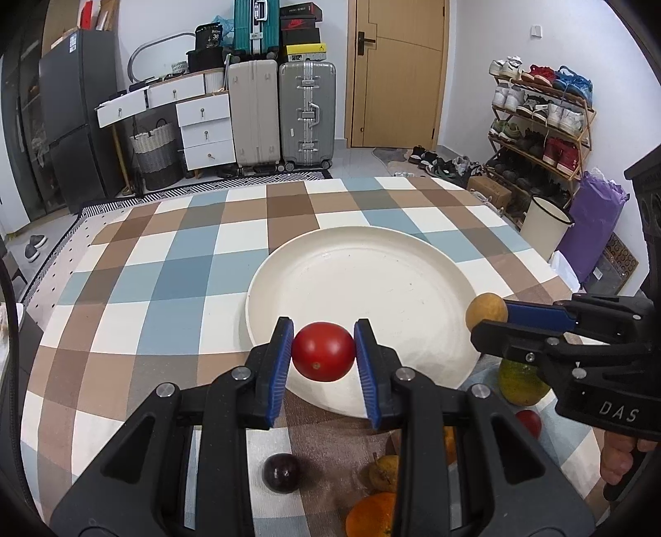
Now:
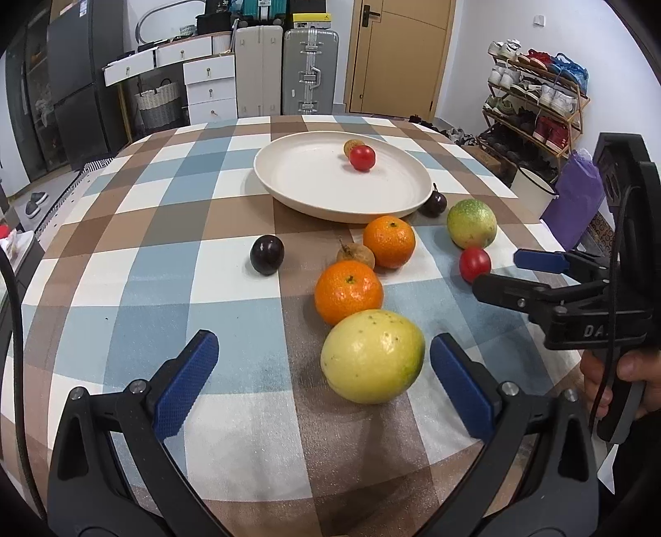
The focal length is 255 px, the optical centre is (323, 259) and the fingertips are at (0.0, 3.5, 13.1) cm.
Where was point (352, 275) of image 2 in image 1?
[389, 526]
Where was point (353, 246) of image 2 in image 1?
[389, 466]
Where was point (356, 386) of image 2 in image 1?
out of view
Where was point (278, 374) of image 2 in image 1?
out of view
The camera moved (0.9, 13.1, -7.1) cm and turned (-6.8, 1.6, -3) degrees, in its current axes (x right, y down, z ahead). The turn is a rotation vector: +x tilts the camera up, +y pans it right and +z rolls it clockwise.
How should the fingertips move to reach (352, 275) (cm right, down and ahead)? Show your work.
Match in image 1: (389, 526)
Lens distortion: too large to triangulate
Depth by eye: about 16.6 cm
Right of the camera = (x - centre x) * depth / focal length = (352 - 323) * 16.6 / 255 = 1.9 cm
Down from the camera = (y - centre y) * depth / focal length = (275 - 259) * 16.6 / 255 = 1.0 cm
Offset = (right, down, depth) - fingertips = (1.9, 1.0, 16.6) - (0.0, 3.5, 13.1) = (1.9, -2.5, 3.5) cm
Between the fingers? no
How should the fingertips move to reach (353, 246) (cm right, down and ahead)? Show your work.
Match in image 1: (389, 466)
Lens distortion: too large to triangulate
Depth by eye: about 20.6 cm
Right of the camera = (x - centre x) * depth / focal length = (353 - 323) * 20.6 / 255 = 2.4 cm
Down from the camera = (y - centre y) * depth / focal length = (246 - 259) * 20.6 / 255 = -1.1 cm
Offset = (right, down, depth) - fingertips = (2.4, -1.1, 20.6) - (0.0, 3.5, 13.1) = (2.4, -4.6, 7.5) cm
Between the fingers? no
